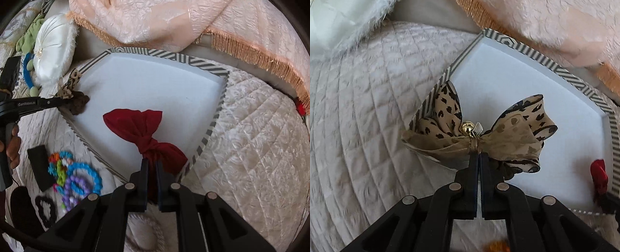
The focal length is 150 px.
3D dist pixel (424, 7) to pixel (530, 16): 24 cm
which farther pixel (550, 200) vs pixel (415, 30): pixel (415, 30)
depth order pixel (447, 182) vs pixel (530, 16) - farther: pixel (530, 16)
3D distance between pixel (415, 30) and pixel (447, 182): 31 cm
viewer distance to pixel (494, 95): 20 cm
pixel (494, 95) to pixel (550, 200) straight line: 16 cm
pixel (424, 7) distance from viewpoint: 26 cm
pixel (513, 96) observed depth: 20 cm
